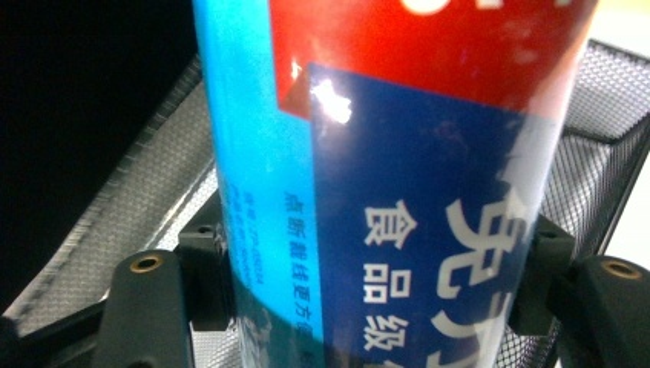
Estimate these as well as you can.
Operator: the camera and pixel (206, 230) less than 200 millimetres apart? True or false?
Robot: True
Operator: Pixel (557, 166) from the tube at pixel (399, 177), distance?
Robot: 225 millimetres
Operator: Any idea how far pixel (566, 304) is from pixel (206, 230)?
Robot: 80 millimetres
Operator: Please compute the straight-line distance between pixel (198, 233) and pixel (551, 193).
Robot: 226 millimetres
Operator: Which has the larger distance to the camera, the tube at pixel (399, 177) or pixel (551, 193)?
Robot: Pixel (551, 193)
Operator: does pixel (198, 233) sit further than 40 millimetres away from the lens
True or false?
Robot: True
Operator: Next, the distance between pixel (469, 341) and pixel (256, 351).
Robot: 42 millimetres
